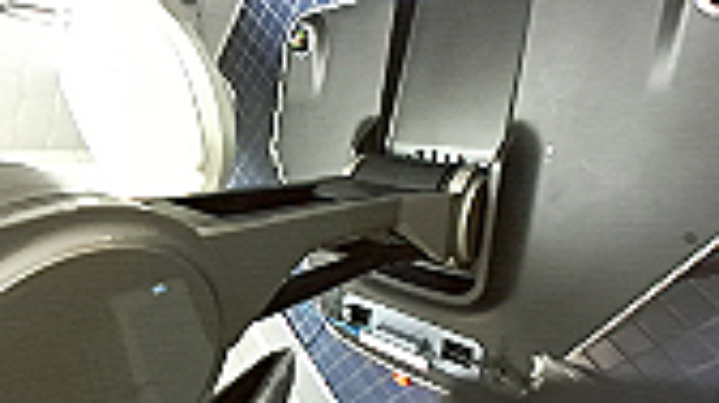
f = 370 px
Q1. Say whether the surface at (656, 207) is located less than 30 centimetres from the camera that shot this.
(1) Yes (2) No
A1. 2

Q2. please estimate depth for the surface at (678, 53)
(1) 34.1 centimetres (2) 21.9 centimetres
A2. 1

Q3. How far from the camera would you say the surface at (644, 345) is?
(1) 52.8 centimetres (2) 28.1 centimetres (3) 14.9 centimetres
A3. 1

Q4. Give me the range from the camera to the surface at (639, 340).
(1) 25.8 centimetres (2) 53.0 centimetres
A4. 2

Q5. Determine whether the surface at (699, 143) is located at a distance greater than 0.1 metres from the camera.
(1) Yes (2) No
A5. 1

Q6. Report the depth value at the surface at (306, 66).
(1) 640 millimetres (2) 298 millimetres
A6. 1

